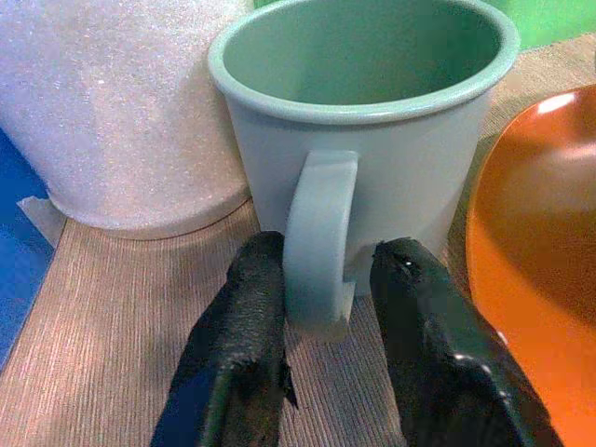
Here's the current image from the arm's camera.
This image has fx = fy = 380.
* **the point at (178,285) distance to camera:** 6 in
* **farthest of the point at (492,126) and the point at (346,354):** the point at (492,126)
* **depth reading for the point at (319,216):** 3 in
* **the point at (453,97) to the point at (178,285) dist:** 5 in
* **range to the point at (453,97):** 3 in
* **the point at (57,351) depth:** 6 in
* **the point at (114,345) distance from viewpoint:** 6 in
